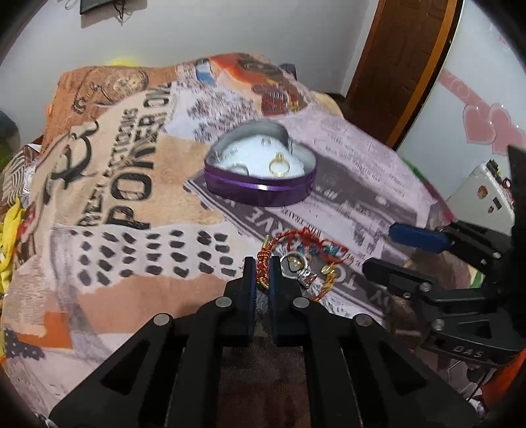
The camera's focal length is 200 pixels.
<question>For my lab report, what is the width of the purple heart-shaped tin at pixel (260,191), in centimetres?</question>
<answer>9.8 centimetres</answer>
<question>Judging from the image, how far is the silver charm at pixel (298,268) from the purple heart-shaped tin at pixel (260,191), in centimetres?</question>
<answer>Roughly 6.8 centimetres in a straight line.</answer>
